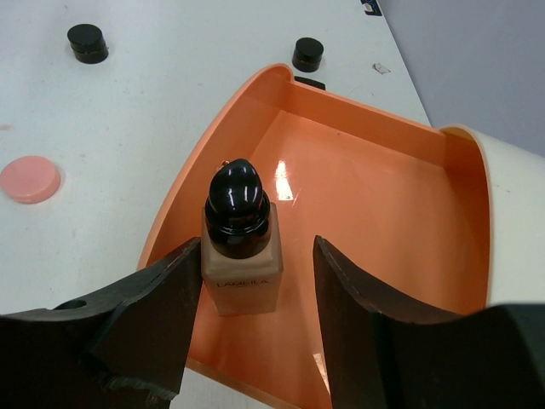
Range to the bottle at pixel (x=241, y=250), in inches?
4.8 inches

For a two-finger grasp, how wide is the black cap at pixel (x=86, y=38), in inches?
1.7 inches

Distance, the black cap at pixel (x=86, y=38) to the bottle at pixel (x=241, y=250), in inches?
19.2 inches

